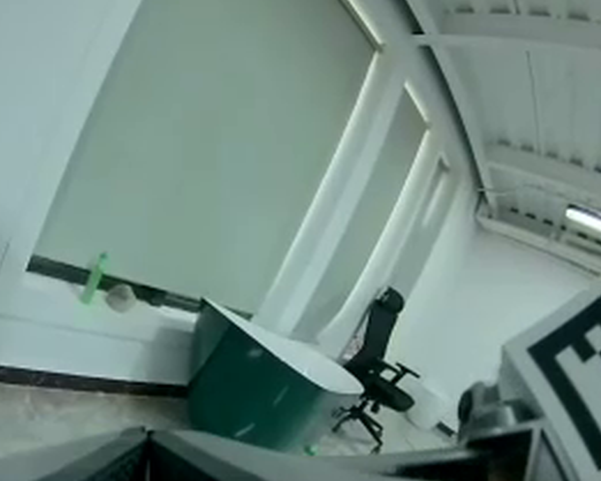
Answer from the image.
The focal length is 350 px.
What's the z-distance of pixel column 215, row 323 from the camera?
A. 2.65 m
B. 1.45 m
B
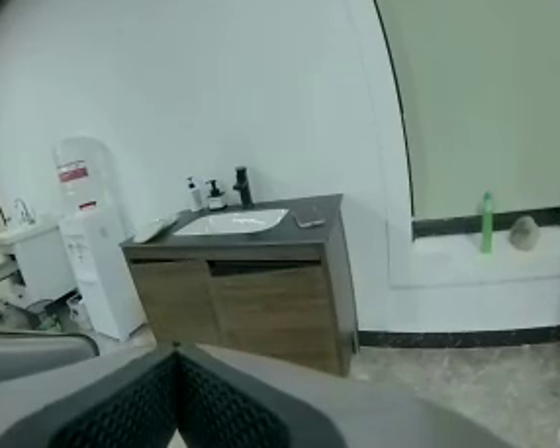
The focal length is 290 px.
What's the z-distance of pixel column 163, row 325 from the camera?
A. 1.18 m
B. 1.84 m
A
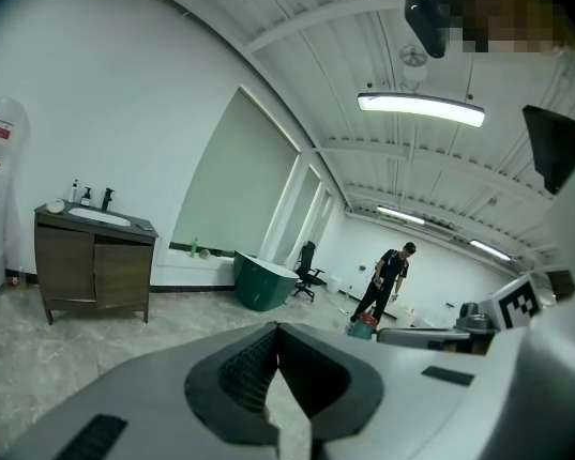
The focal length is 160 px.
What's the z-distance of pixel column 242, row 153 from the camera?
A. 1.97 m
B. 0.93 m
A
